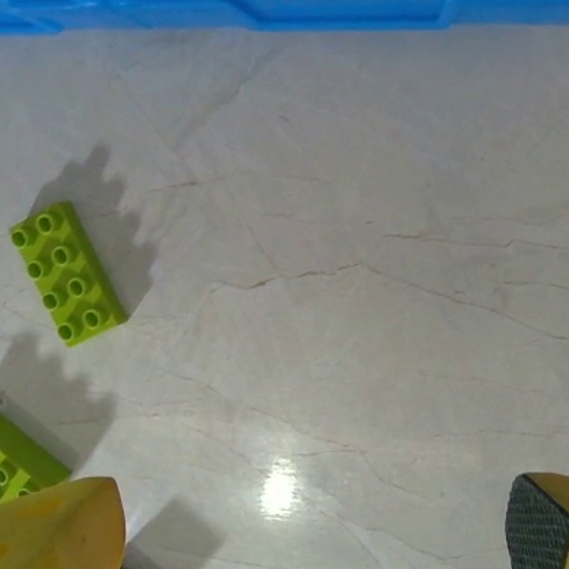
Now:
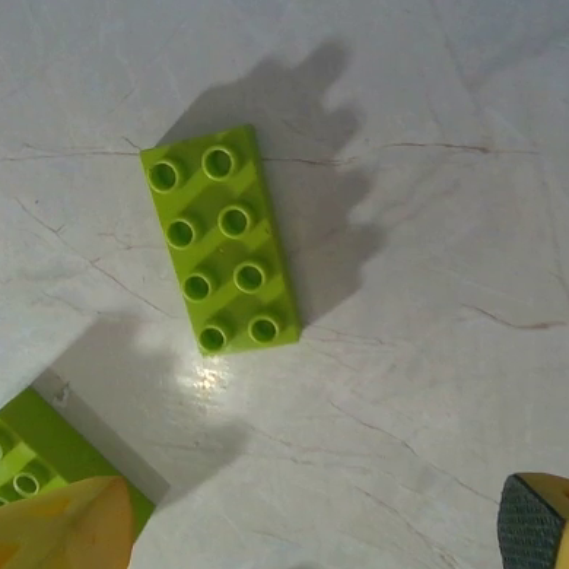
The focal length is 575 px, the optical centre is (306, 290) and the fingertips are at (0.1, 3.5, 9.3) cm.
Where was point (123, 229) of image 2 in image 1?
[16, 280]
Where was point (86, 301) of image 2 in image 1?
[4, 331]
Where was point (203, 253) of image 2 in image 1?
[53, 280]
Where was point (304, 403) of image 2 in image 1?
[141, 371]
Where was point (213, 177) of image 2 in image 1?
[44, 232]
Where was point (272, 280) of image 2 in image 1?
[93, 288]
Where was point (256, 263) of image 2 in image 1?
[78, 278]
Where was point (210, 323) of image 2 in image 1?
[63, 322]
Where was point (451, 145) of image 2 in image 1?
[175, 185]
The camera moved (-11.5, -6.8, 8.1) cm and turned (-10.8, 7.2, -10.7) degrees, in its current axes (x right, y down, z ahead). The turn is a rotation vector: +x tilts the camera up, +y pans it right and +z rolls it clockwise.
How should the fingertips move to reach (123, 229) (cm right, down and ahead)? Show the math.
Match in image 1: (16, 280)
Lens distortion: small
Corrected for the turn = (16, 280) rotated by (10.8, -7.2, 10.7) degrees = (-74, 98)
Disparity in x = -74 - 123 = -197 px
Pixels from centre = -74 - 306 = -380 px
Depth = (focal length * move right - pixels from centre * move ahead) / disparity = (575 * (-11.5) - (-380) * 8.1) / (-197) = (-6612.5 - (-3078)) / (-197) = -3534.5 / (-197) = 17.9 cm
Right of the camera = (x - centre x) * depth / focal length = (123 - 306) * 17.9 / 575 = -5.7 cm
Down from the camera = (y - centre y) * depth / focal length = (229 - 290) * 17.9 / 575 = -1.9 cm
Offset = (right, down, depth) - fingertips = (-5.7, -1.9, 17.9) - (0.1, 3.5, 9.3) = (-5.8, -5.4, 8.6) cm
Between the fingers? no
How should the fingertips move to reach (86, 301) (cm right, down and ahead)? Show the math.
Match in image 1: (4, 331)
Lens distortion: small
Corrected for the turn = (4, 331) rotated by (10.8, -7.2, 10.7) degrees = (-92, 152)
Disparity in x = -92 - 86 = -178 px
Pixels from centre = -92 - 306 = -398 px
Depth = (focal length * move right - pixels from centre * move ahead) / disparity = (575 * (-11.5) - (-398) * 8.1) / (-178) = (-6612.5 - (-3223.8)) / (-178) = -3388.7 / (-178) = 19.0 cm
Right of the camera = (x - centre x) * depth / focal length = (86 - 306) * 19.0 / 575 = -7.3 cm
Down from the camera = (y - centre y) * depth / focal length = (301 - 290) * 19.0 / 575 = 0.4 cm
Offset = (right, down, depth) - fingertips = (-7.3, 0.4, 19.0) - (0.1, 3.5, 9.3) = (-7.4, -3.1, 9.7) cm
Between the fingers? no
